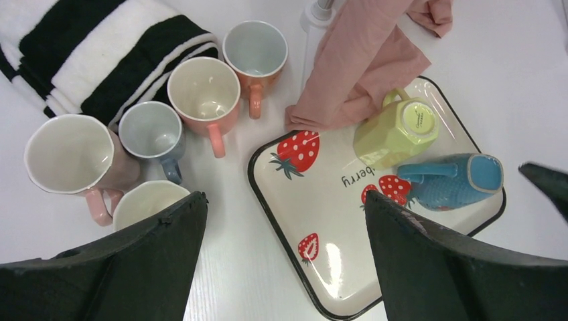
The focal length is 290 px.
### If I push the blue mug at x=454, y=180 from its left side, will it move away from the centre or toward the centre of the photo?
Away from the centre

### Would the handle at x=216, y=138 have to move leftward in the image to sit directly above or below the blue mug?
No

